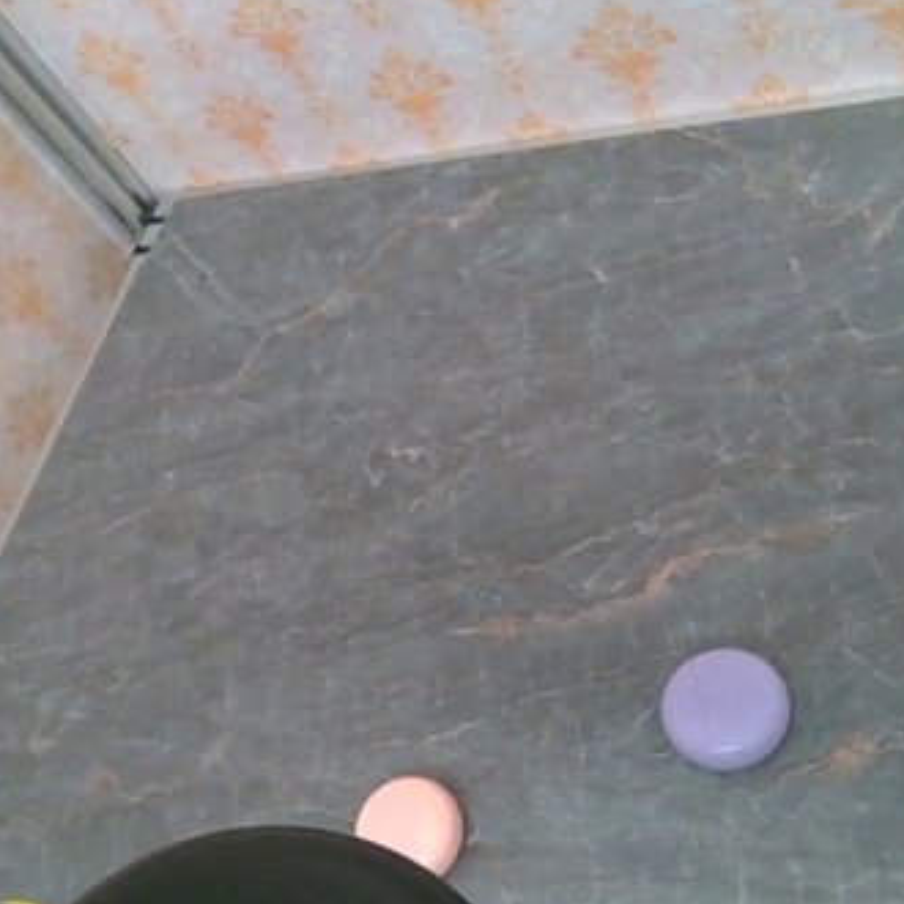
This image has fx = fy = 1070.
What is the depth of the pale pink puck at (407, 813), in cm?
49.5
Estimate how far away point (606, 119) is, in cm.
63.5
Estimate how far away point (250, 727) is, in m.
0.553
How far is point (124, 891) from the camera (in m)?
0.097
